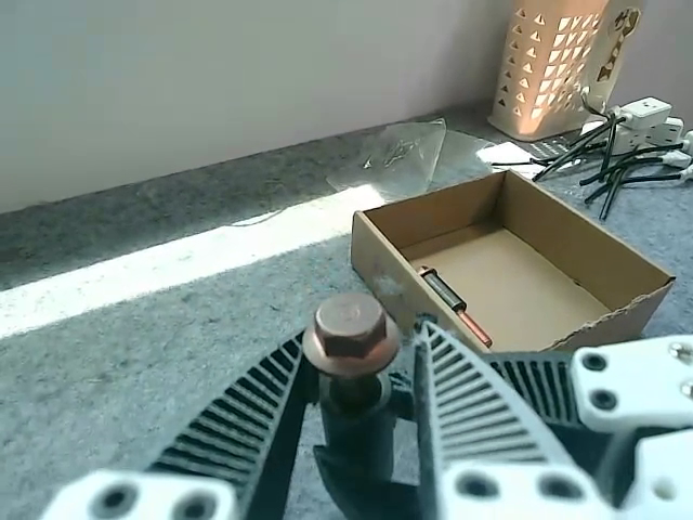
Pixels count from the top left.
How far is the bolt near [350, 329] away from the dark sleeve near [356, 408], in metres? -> 0.024 m
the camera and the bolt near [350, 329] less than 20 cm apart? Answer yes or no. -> yes
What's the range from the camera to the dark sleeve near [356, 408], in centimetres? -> 11.2 cm
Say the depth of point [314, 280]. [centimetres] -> 36.8 cm
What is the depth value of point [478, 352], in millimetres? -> 258 mm
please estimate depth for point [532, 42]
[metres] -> 0.513 m
